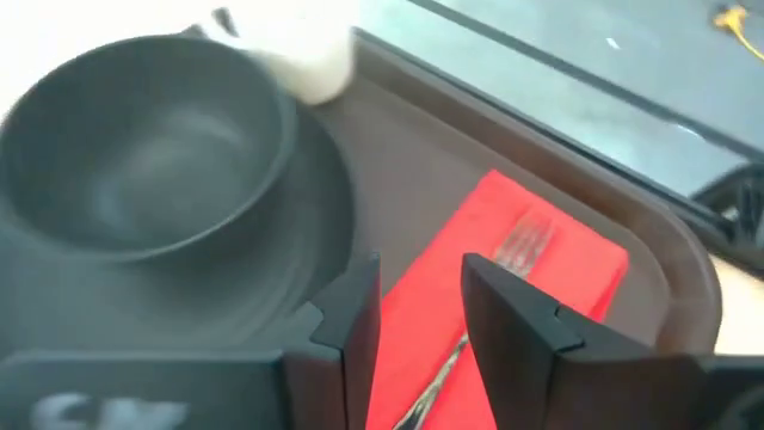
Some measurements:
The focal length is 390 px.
Left or right of the claw is the red napkin at (575, 270)? Reply in plain English.
Answer:
Right, as far as I can tell.
Please tell me the depth of the fork at (515, 249) as seen from the camera. Give it in inches. Reply in plain English.
Answer:
The depth is 10.6 inches.
Where does the fork at (515, 249) sit laterally compared with the fingertips? Give it in inches. Reply in plain English.
Answer:
3.2 inches to the right, approximately.
